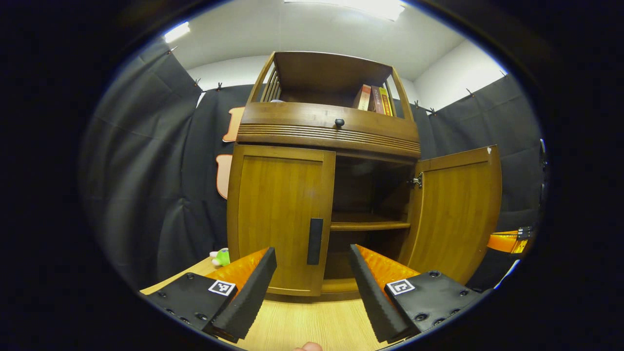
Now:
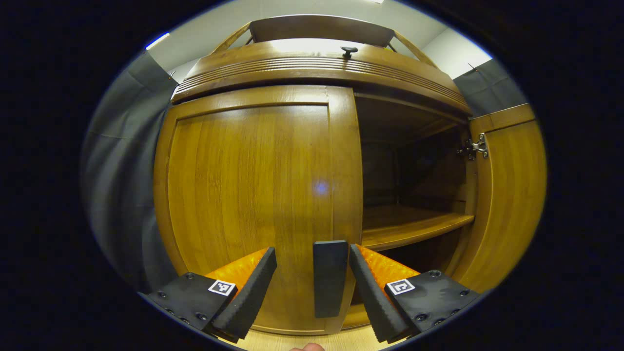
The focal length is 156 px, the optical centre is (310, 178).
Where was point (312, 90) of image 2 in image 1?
[316, 153]
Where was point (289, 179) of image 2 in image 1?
[302, 194]
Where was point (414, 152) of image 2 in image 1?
[385, 178]
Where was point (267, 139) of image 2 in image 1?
[293, 177]
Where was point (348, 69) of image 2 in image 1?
[337, 138]
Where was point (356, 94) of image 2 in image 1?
[337, 155]
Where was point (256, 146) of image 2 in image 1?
[289, 179]
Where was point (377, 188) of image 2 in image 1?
[357, 200]
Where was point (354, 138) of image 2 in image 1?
[331, 179]
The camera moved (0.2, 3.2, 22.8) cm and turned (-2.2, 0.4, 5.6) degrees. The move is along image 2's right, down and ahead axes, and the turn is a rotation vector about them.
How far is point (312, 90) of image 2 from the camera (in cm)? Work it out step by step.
In image 1: (316, 153)
Lens distortion: too large to triangulate
Depth by eye ~ 16.0 cm
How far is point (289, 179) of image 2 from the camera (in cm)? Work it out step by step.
In image 1: (302, 194)
Lens distortion: small
Without the rotation = (302, 194) rotated by (2.2, -0.4, -5.6) degrees = (302, 189)
Shift in x = 302 - 289 = 13 px
Pixels from centre = 302 - 310 = -8 px
Depth = (focal length * move right - pixels from centre * move ahead) / shift = (156 * 0.2 - (-8) * 22.8) / 13 = (31.2 - (-182.4)) / 13 = 213.6 / 13 = 16.4 cm
